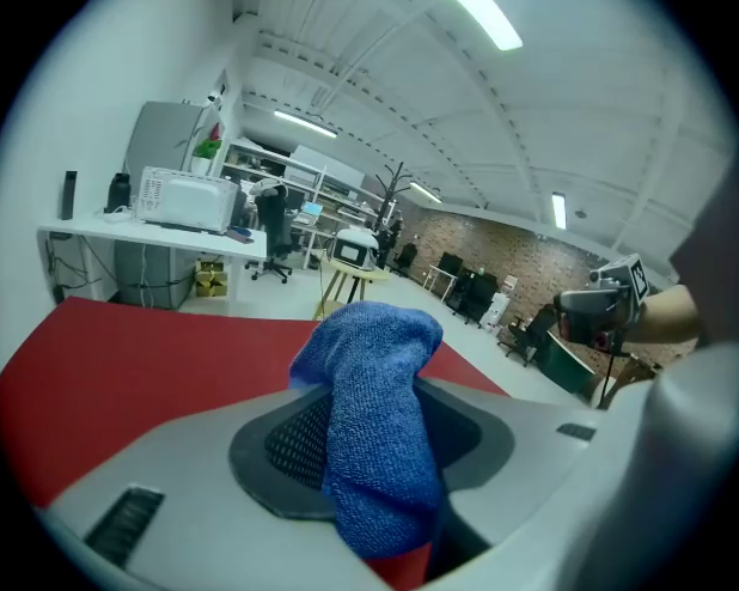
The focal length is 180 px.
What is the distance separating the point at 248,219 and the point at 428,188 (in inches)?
175.38

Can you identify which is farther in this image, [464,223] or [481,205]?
[464,223]

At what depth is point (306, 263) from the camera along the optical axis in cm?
305.5

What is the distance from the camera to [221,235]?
71.5cm

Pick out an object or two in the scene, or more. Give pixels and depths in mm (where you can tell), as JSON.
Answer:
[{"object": "red table", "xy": [108, 359]}, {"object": "cloth", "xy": [376, 432], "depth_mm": 68}]

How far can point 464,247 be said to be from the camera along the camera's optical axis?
4.541m

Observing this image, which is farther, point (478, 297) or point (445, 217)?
point (445, 217)

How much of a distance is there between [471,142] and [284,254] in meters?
3.339

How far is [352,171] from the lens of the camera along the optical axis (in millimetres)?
4399

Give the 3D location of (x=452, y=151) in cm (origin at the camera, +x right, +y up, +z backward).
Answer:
(150.7, 261.7, -257.4)

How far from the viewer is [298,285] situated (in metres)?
2.405

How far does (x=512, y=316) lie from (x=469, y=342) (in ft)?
5.688

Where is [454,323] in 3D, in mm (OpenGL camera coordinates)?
(1664, -555, -3315)

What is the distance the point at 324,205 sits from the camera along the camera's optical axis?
3.638 meters

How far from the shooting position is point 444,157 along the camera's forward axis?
2875mm

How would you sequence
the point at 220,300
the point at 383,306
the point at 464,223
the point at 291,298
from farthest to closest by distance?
the point at 464,223, the point at 291,298, the point at 220,300, the point at 383,306

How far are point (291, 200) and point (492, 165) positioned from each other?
3.688 meters

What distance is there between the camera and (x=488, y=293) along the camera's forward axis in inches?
142.77
